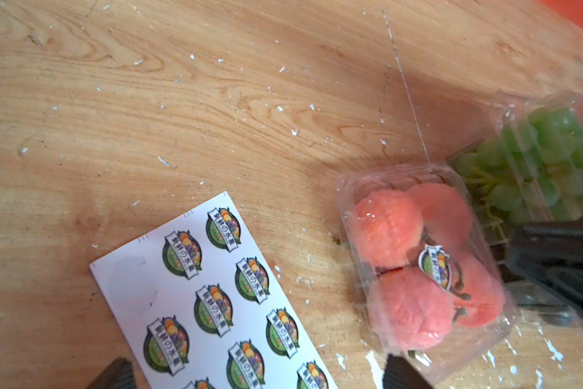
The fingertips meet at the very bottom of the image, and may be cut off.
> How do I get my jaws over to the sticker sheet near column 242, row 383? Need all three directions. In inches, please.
Left: 0.2 inches; down: 2.1 inches; forward: 1.3 inches
